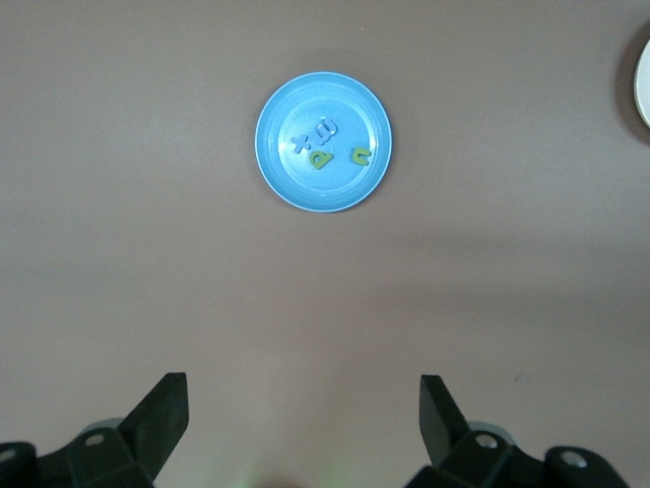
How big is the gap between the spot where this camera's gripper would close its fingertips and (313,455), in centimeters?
59.9

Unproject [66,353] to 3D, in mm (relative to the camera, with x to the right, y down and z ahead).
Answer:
(-446, 178, 664)

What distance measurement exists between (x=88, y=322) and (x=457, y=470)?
2.341 feet

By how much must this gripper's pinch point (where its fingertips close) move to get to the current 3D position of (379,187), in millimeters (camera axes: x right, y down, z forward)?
(89, -155, 440)

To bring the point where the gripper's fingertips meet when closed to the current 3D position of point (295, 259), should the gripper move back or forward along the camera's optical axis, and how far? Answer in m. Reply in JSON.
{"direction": "forward", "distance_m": 0.463}

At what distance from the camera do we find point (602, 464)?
96 millimetres

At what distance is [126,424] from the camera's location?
0.380 feet

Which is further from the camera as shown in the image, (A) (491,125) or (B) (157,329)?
(B) (157,329)

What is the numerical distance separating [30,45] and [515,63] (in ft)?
2.361

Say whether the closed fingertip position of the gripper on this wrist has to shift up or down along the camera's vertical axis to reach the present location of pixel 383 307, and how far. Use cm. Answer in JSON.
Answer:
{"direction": "down", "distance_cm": 3.3}

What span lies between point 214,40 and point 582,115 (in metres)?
0.556

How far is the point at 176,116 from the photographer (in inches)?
23.48

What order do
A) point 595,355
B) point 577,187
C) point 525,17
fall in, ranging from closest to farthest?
1. point 525,17
2. point 577,187
3. point 595,355

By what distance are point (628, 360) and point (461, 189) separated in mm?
398

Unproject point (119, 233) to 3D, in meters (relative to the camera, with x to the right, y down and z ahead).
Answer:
(-0.335, -0.024, 0.628)

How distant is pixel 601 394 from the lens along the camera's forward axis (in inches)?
25.59

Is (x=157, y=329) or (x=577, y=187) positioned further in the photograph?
(x=157, y=329)

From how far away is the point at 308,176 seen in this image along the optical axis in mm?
599

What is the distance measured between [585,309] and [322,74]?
0.550 meters

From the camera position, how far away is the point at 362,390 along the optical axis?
2.166 ft

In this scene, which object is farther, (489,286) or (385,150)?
(489,286)

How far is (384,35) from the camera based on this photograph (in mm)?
570

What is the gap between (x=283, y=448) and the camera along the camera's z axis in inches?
26.86

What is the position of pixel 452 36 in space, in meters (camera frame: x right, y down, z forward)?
(0.180, -0.308, 0.567)

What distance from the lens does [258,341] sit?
651 mm

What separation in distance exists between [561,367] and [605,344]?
0.080m

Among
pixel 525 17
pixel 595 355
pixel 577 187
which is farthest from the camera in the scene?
pixel 595 355
